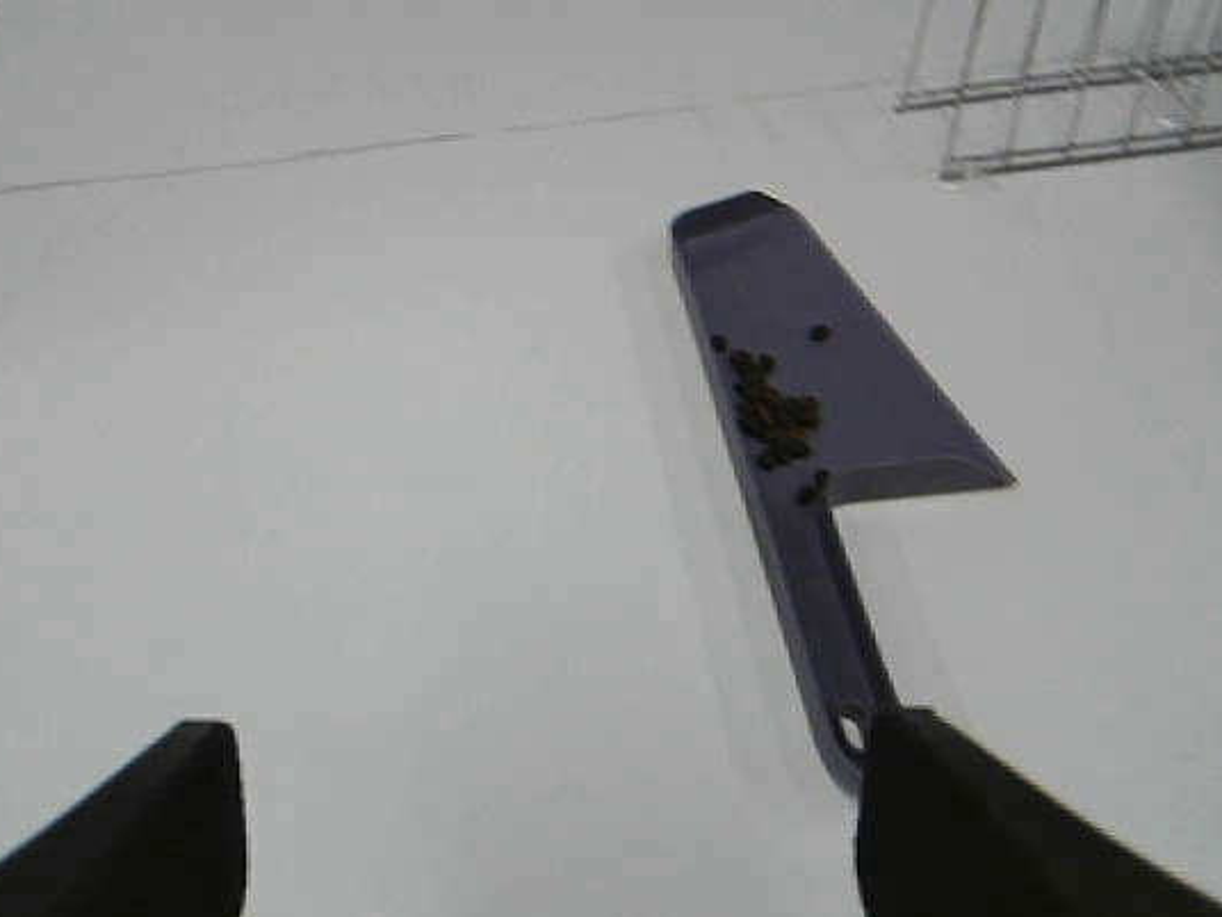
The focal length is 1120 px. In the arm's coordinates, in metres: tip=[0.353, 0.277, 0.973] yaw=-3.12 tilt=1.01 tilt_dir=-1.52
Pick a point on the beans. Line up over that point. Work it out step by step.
Beans: pixel (778, 418)
Where the gripper would land: below the picture
Gap right in the picture: about 0.102 m
Gap up in the picture: about 0.292 m
Picture right, in the arm's axes = (cos(yaw), sin(yaw)) = (cos(-3.12), sin(-3.12)) = (-1.000, -0.022)
Picture up, in the arm's axes = (-sin(yaw), cos(yaw)) = (0.022, -1.000)
Move = gap right * picture right + gap up * picture up = 0.102 * (-1.000, -0.022) + 0.292 * (0.022, -1.000) = (-0.096, -0.294) m
Goal = tip + move = (0.353, 0.277) + (-0.096, -0.294) = (0.257, -0.017) m
Length of the move = sqrt((-0.096)^2 + (-0.294)^2) = 0.309 m
Lined up already (within 0.02 m)? 0.309 >= 0.02, so no
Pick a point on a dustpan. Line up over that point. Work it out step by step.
Dustpan: pixel (892, 423)
Where the gripper would land: below the picture
Gap right in the picture: about 0.153 m
Gap up in the picture: about 0.290 m
Picture right, in the arm's axes = (cos(yaw), sin(yaw)) = (cos(-3.12), sin(-3.12)) = (-1.000, -0.022)
Picture up, in the arm's axes = (-sin(yaw), cos(yaw)) = (0.022, -1.000)
Move = gap right * picture right + gap up * picture up = 0.153 * (-1.000, -0.022) + 0.290 * (0.022, -1.000) = (-0.147, -0.293) m
Goal = tip + move = (0.353, 0.277) + (-0.147, -0.293) = (0.206, -0.016) m
Length of the move = sqrt((-0.147)^2 + (-0.293)^2) = 0.328 m
Lined up already (within 0.02 m)? 0.328 >= 0.02, so no
